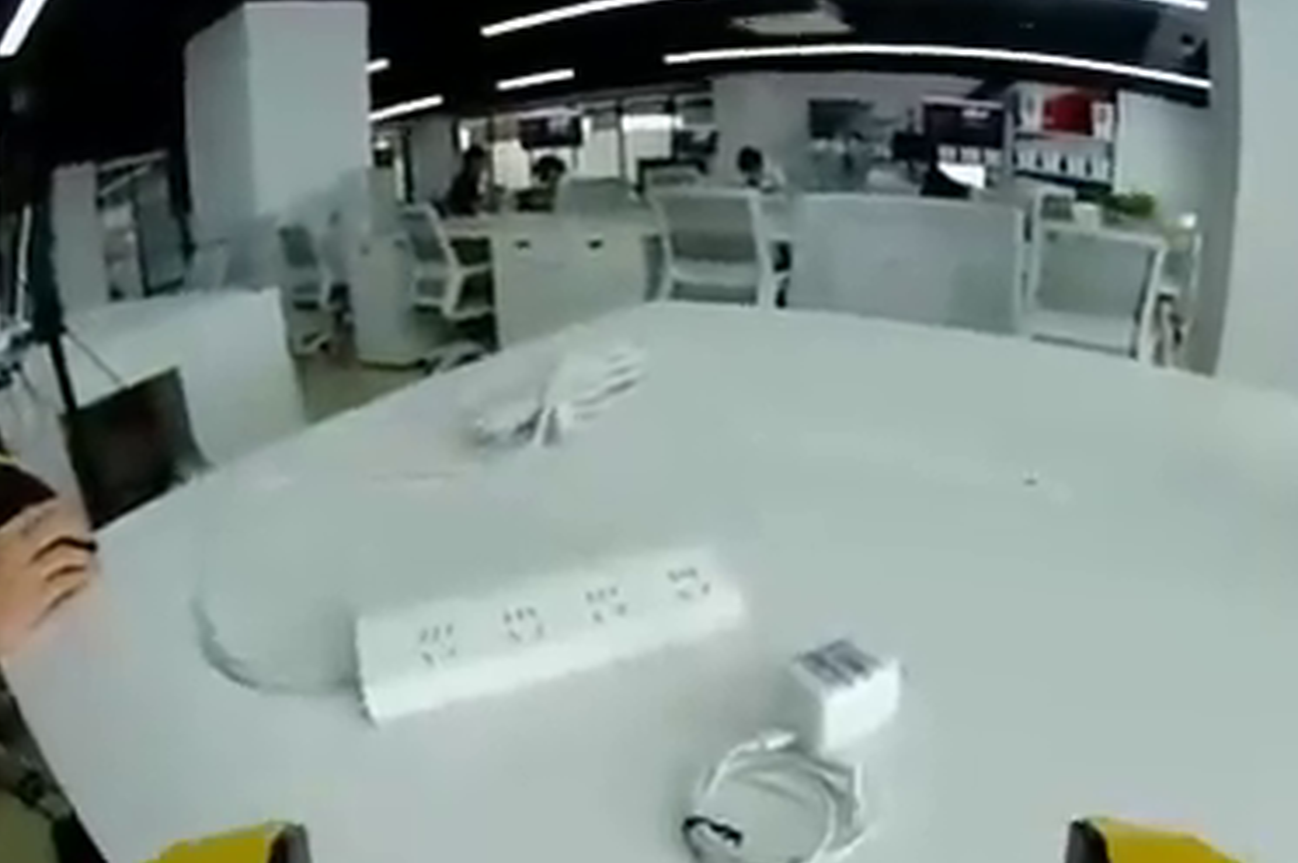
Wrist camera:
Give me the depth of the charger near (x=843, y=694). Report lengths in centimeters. 30 centimeters
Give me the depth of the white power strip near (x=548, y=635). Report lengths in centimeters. 36 centimeters
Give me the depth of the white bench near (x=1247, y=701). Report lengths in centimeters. 31 centimeters
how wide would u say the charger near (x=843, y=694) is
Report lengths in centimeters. 6 centimeters
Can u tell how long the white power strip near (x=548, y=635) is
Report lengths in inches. 8 inches
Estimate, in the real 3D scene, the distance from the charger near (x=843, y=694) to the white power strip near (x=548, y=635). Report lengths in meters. 0.15 meters
